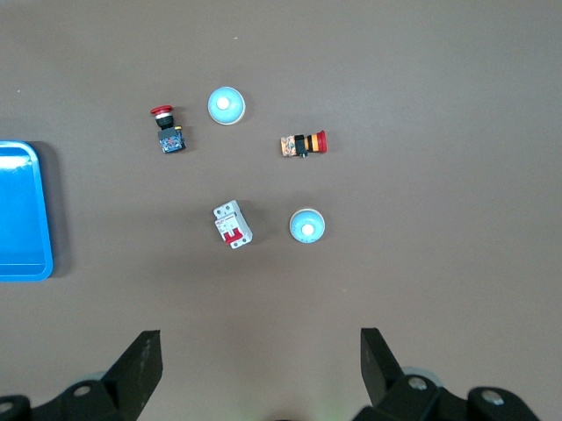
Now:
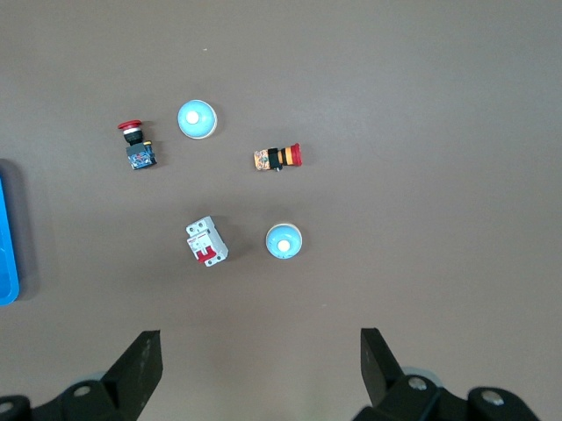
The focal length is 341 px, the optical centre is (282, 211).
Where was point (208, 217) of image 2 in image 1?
[234, 201]
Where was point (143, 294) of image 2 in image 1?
[169, 274]
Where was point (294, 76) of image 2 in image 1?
[321, 65]
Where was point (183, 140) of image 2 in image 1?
[213, 126]
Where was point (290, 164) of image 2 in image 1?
[315, 151]
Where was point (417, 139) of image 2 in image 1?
[440, 128]
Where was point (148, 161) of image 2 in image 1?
[179, 146]
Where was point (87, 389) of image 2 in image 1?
on the gripper
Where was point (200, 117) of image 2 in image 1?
[230, 104]
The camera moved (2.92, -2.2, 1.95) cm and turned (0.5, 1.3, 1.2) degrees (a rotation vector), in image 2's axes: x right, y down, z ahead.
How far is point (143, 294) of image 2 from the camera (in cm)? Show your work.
Match in image 1: (169, 274)
Lens distortion: small
Corrected for the turn = (169, 274) rotated by (-0.5, -1.3, -1.2) degrees = (162, 280)
Disparity in x = 162 - 143 = 19 px
Pixels from centre = 162 - 282 = -120 px
Depth = (focal length * move right - pixels from centre * move ahead) / disparity = (341 * 2.92 - (-120) * 1.95) / 19 = (995.72 - (-234)) / 19 = 1229.72 / 19 = 64.7 cm
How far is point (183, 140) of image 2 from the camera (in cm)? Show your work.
Match in image 1: (213, 126)
Lens distortion: small
Corrected for the turn = (213, 126) rotated by (-0.5, -1.3, -1.2) degrees = (203, 130)
Disparity in x = 203 - 183 = 20 px
Pixels from centre = 203 - 282 = -79 px
Depth = (focal length * move right - pixels from centre * move ahead) / disparity = (341 * 2.92 - (-79) * 1.95) / 20 = (995.72 - (-154.05)) / 20 = 1149.77 / 20 = 57.5 cm
